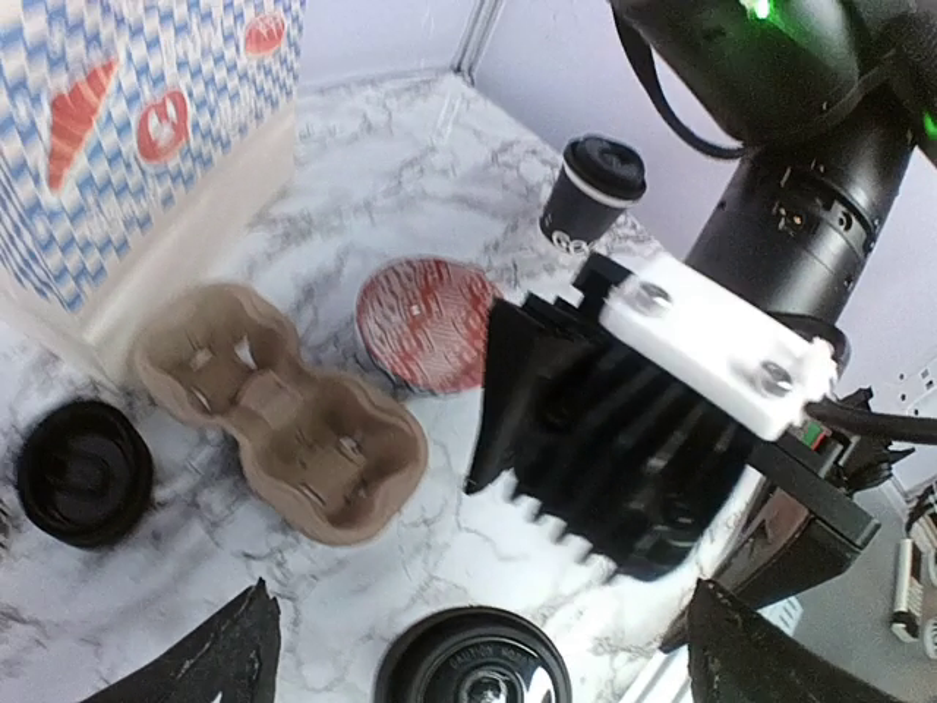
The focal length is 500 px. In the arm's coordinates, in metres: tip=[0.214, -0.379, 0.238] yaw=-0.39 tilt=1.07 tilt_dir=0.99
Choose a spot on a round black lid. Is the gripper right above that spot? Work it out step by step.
Round black lid: pixel (466, 655)
Going straight down, the gripper lands at: (398, 638)
Offset right in the image ≈ 0.027 m
Offset up in the image ≈ -0.007 m
Image right, in the arm's axes = (cos(yaw), sin(yaw)) = (cos(-0.39), sin(-0.39)) = (0.925, -0.380)
Image up, in the arm's axes = (-sin(yaw), cos(yaw)) = (0.380, 0.925)
Move = offset right × image right + offset up × image up = 0.027 × (0.925, -0.380) + (-0.007) × (0.380, 0.925) = (0.022, -0.017) m
Target = tip + move = (0.214, -0.379) + (0.022, -0.017) = (0.236, -0.396) m
Length of the move = √(0.022² + (-0.017)²) = 0.028 m
Lined up (within 0.02 m)? 0.028 ≥ 0.02, so no
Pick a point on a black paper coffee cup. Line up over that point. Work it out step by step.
Black paper coffee cup: pixel (600, 183)
Going straight down, the gripper lands at: (398, 638)
Offset right in the image ≈ 0.158 m
Offset up in the image ≈ 0.368 m
Image right, in the arm's axes = (cos(yaw), sin(yaw)) = (cos(-0.39), sin(-0.39)) = (0.925, -0.380)
Image up, in the arm's axes = (-sin(yaw), cos(yaw)) = (0.380, 0.925)
Move = offset right × image right + offset up × image up = 0.158 × (0.925, -0.380) + 0.368 × (0.380, 0.925) = (0.286, 0.280) m
Target = tip + move = (0.214, -0.379) + (0.286, 0.280) = (0.500, -0.099) m
Length of the move = √(0.286² + 0.280²) = 0.400 m
Lined up already (within 0.02 m)? 0.400 ≥ 0.02, so no
